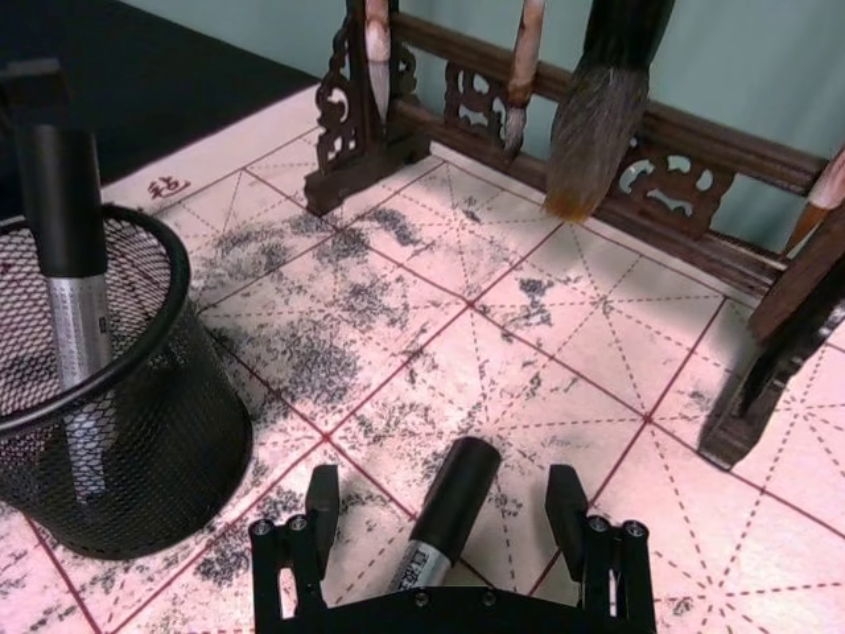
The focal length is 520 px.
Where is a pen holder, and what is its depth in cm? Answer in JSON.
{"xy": [168, 448], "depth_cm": 16.3}
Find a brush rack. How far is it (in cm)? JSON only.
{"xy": [799, 311], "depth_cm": 19.2}
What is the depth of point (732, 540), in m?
0.194
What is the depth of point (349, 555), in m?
0.191
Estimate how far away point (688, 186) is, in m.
0.208
